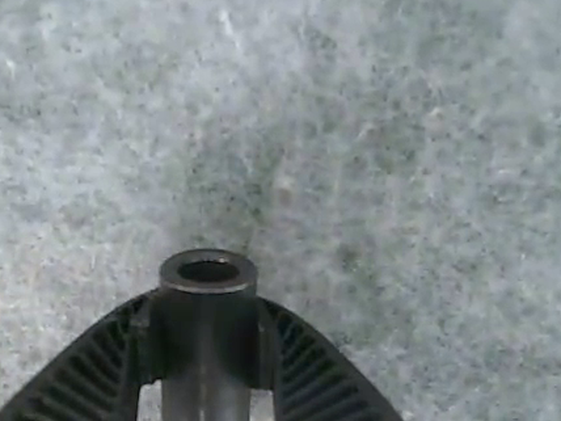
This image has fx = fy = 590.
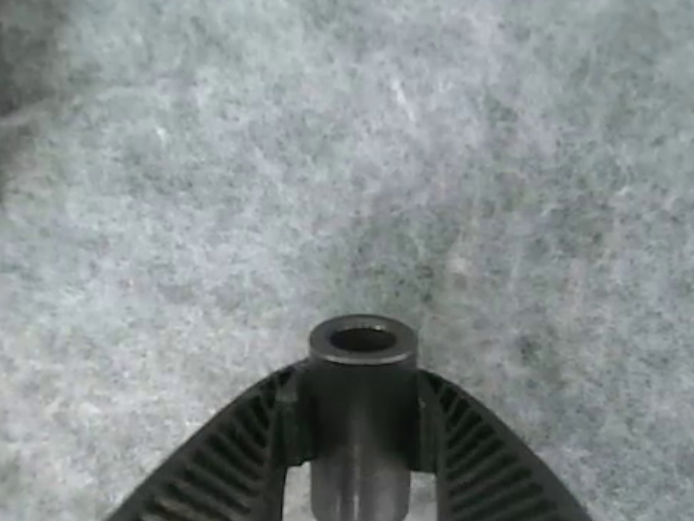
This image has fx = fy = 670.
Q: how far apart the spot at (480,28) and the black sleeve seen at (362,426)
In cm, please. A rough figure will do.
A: ~8 centimeters
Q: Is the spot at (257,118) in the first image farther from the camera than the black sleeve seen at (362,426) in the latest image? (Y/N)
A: Y
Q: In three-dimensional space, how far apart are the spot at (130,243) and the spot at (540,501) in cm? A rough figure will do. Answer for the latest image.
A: ~10 centimeters
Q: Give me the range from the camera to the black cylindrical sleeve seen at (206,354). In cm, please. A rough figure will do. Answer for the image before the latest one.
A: ~12 centimeters
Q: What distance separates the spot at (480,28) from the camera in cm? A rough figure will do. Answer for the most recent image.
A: ~14 centimeters
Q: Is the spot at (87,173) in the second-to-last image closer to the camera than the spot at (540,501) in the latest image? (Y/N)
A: N
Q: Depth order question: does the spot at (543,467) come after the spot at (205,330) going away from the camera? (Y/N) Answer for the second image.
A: N
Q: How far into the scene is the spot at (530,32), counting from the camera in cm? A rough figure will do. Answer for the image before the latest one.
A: ~14 centimeters
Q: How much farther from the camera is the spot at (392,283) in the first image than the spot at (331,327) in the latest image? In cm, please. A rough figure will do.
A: 2 centimeters
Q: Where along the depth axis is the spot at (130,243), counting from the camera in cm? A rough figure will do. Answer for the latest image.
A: ~14 centimeters
